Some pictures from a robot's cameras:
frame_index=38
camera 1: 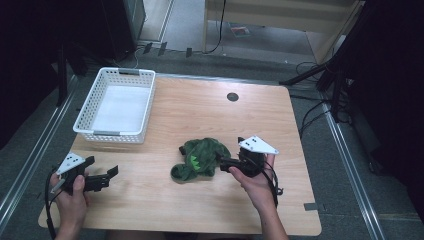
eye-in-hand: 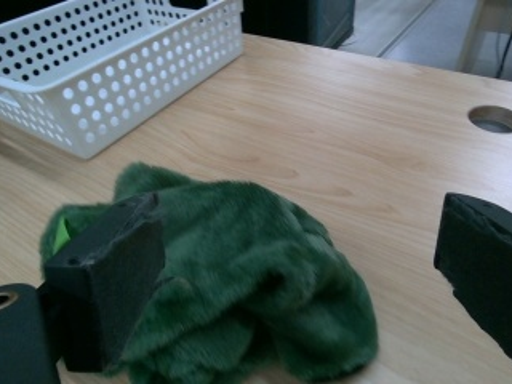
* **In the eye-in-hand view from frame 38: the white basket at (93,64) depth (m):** 0.31
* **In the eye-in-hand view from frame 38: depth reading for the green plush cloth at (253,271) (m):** 0.17
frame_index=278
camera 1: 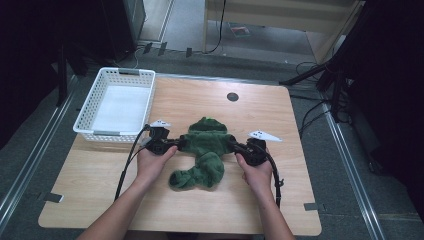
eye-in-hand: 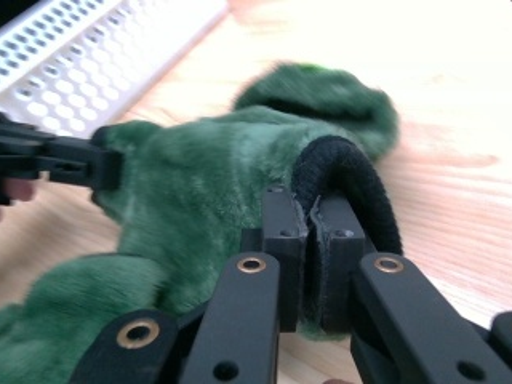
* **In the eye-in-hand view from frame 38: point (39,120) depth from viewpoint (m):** 0.34
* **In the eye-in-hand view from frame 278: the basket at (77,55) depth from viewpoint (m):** 0.31
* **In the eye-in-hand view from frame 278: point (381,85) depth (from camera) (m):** 0.23
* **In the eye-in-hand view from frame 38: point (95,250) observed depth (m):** 0.07
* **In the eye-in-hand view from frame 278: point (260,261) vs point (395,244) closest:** point (260,261)
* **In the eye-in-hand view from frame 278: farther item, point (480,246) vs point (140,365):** point (480,246)
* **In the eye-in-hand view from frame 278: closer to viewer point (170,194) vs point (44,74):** point (170,194)
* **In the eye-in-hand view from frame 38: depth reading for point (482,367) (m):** 0.18
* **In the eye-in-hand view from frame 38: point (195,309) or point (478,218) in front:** point (478,218)
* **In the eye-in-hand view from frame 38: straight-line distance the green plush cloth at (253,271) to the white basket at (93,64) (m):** 0.26
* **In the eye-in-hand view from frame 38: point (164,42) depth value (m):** 0.37
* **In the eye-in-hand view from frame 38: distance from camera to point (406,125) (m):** 0.34
